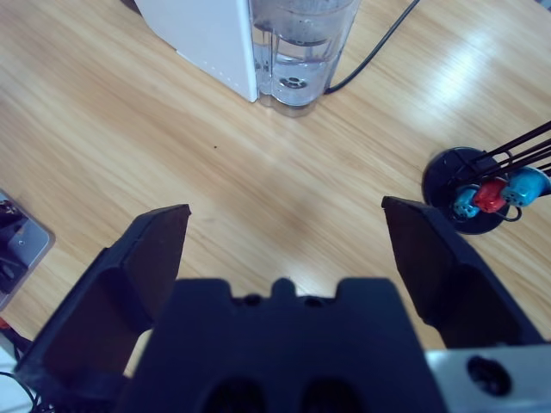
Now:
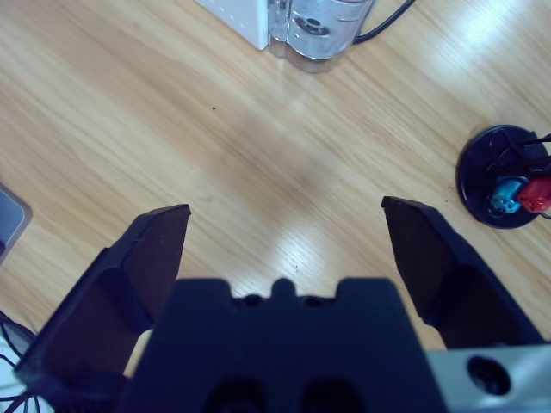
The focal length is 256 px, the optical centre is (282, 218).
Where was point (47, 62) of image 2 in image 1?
[79, 116]
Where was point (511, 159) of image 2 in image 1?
[468, 174]
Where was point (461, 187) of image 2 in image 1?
[427, 199]
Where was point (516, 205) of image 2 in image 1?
[475, 209]
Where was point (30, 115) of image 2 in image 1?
[61, 157]
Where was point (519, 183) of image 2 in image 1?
[475, 191]
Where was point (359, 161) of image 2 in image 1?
[338, 183]
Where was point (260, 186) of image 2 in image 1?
[255, 207]
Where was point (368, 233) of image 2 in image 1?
[352, 244]
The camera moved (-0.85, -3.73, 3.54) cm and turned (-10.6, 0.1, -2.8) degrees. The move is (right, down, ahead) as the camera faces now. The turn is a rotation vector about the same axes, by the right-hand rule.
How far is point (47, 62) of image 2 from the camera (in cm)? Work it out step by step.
In image 1: (79, 116)
Lens distortion: too large to triangulate
Depth by eye ~ 24.8 cm
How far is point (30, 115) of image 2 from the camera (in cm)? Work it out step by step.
In image 1: (61, 157)
Lens distortion: too large to triangulate
Depth by eye ~ 24.9 cm
